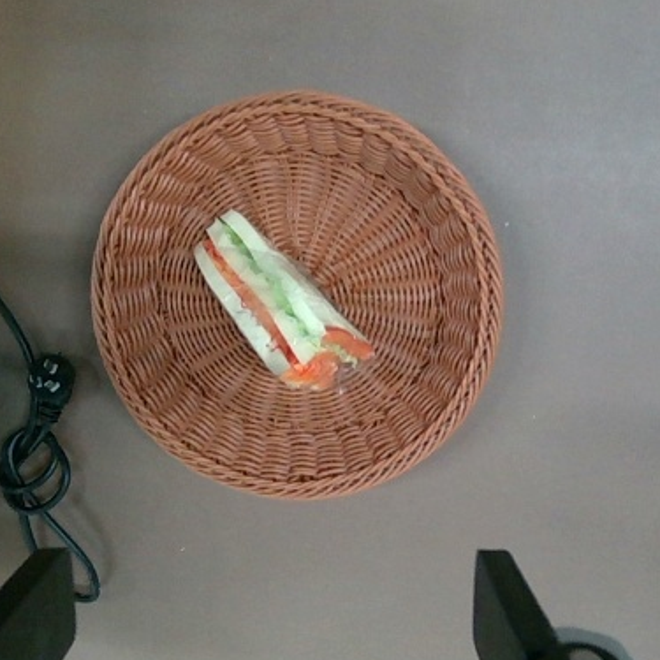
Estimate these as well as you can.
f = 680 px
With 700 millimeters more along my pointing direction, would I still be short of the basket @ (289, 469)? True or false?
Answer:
False
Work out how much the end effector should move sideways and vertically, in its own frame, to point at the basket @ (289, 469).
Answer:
Left 18 millimeters, down 107 millimeters
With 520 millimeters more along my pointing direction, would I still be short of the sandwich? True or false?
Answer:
False
